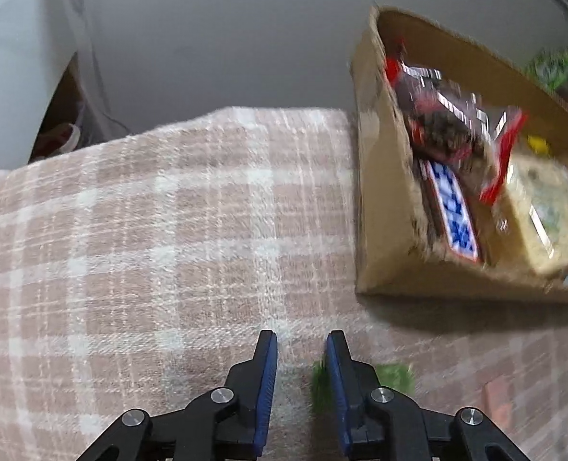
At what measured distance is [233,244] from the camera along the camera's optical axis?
0.134 m

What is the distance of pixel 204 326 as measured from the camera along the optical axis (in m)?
0.119

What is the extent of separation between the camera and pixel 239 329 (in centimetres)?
12.0

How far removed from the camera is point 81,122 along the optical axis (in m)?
0.481

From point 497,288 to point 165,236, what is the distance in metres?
0.145

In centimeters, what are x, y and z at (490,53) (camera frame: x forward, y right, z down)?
(14.8, 14.6, -13.7)

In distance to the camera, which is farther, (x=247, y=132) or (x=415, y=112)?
(x=247, y=132)

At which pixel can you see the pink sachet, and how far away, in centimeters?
[497, 393], 11.8 centimeters

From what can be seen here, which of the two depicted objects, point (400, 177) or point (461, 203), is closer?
point (400, 177)

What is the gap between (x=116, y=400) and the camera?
10.0 cm

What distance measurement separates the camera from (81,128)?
0.482 meters

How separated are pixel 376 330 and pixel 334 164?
9.1 cm

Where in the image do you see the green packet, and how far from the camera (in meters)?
(396, 375), 0.119 meters

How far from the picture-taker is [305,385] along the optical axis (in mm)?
115

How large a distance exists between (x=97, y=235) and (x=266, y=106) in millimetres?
631

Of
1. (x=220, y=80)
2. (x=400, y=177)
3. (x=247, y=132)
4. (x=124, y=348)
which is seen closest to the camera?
(x=400, y=177)

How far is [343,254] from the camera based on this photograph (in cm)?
14.0

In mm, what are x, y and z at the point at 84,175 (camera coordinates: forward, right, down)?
(138, -113, -34)

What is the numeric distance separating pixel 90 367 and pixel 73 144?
1.646 feet
